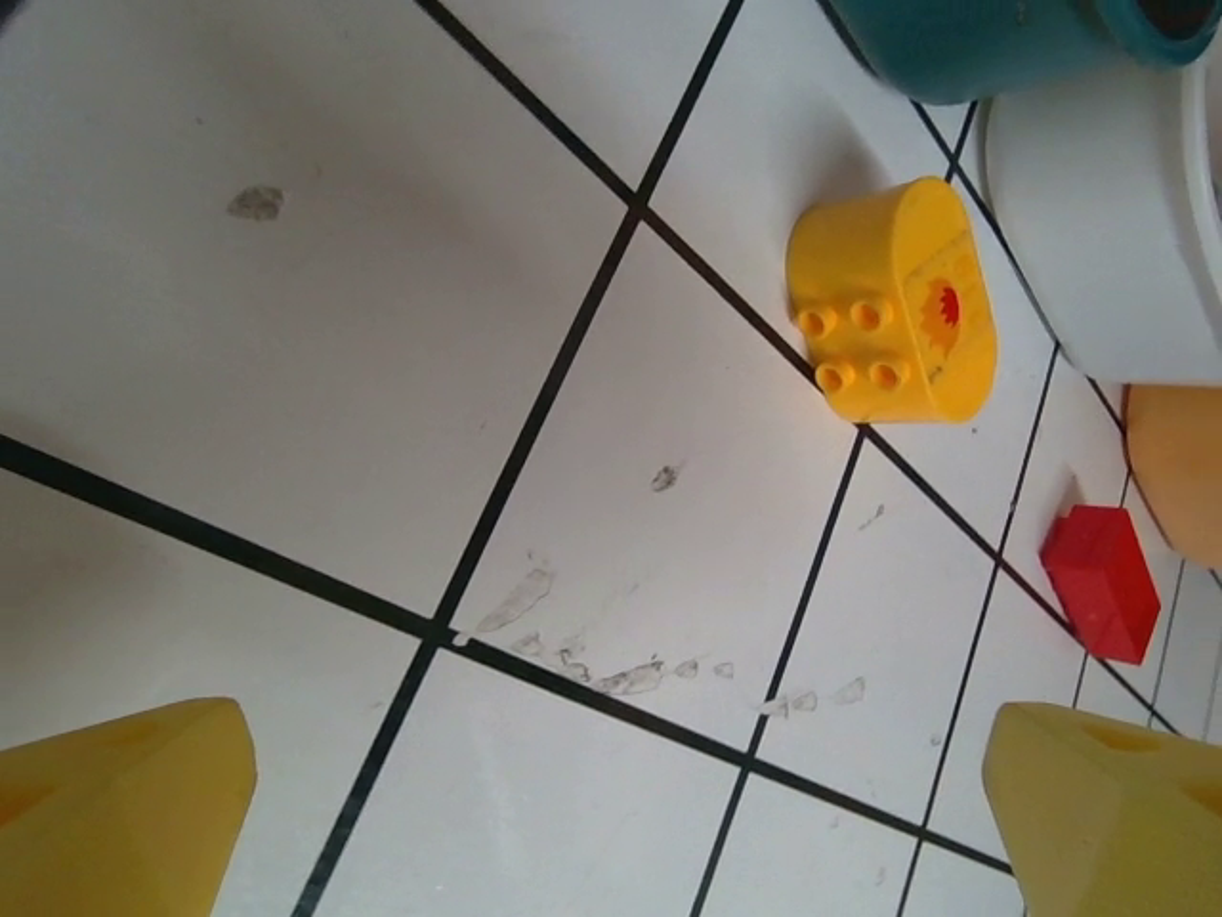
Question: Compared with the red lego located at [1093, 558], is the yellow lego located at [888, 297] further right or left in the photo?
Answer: left

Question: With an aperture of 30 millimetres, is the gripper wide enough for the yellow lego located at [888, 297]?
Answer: no

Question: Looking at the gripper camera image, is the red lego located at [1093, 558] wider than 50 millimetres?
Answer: no

